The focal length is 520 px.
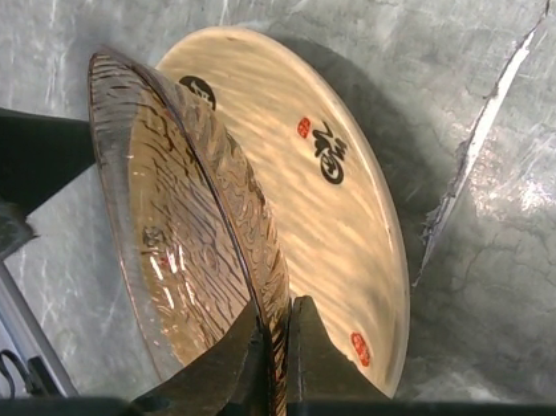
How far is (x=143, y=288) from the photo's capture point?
9.09 inches

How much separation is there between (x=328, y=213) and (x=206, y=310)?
0.248 ft

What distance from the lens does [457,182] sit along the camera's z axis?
0.132 meters

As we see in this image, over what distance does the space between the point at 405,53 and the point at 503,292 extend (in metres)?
0.066

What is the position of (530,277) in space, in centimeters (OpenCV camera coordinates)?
(6.1, 1.7, 12.1)

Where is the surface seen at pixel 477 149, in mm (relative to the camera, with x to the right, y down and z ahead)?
(49, -14, 126)

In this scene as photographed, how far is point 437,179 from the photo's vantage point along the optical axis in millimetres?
136

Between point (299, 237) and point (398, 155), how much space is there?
1.90 inches

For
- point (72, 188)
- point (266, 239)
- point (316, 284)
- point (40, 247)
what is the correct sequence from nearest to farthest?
point (266, 239) < point (316, 284) < point (72, 188) < point (40, 247)

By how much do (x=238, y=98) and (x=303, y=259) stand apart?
60mm

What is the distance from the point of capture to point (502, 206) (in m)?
0.124

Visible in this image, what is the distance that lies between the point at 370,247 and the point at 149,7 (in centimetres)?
15.3

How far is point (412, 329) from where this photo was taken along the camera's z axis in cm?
15.2

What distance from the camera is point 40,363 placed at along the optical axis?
53.3 cm

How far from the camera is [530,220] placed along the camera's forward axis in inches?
4.68

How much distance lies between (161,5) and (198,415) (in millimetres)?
197

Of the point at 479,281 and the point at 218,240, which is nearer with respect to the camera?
the point at 479,281

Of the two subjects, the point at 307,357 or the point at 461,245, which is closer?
the point at 307,357

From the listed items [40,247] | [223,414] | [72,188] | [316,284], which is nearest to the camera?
[223,414]

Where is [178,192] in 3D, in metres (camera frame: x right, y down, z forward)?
(-0.037, -0.005, 0.199)

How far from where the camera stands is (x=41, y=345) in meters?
0.530

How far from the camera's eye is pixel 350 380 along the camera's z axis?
0.082m

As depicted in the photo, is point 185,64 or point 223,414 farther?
point 185,64
